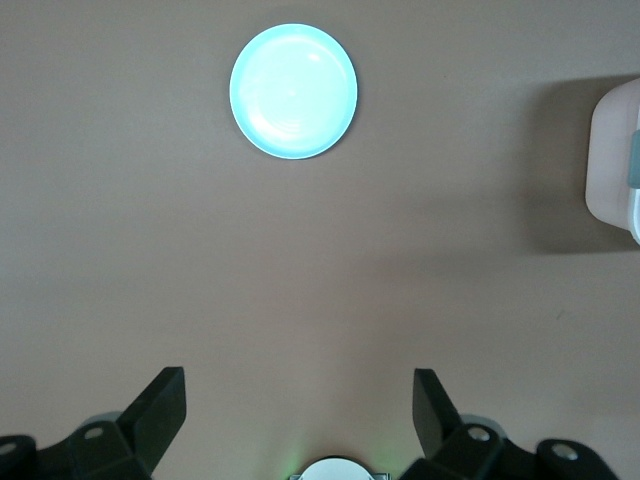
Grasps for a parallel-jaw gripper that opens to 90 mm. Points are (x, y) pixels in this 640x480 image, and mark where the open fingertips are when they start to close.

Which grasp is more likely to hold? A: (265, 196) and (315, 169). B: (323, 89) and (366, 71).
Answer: B

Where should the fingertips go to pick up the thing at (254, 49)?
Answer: [[230, 125], [282, 103]]

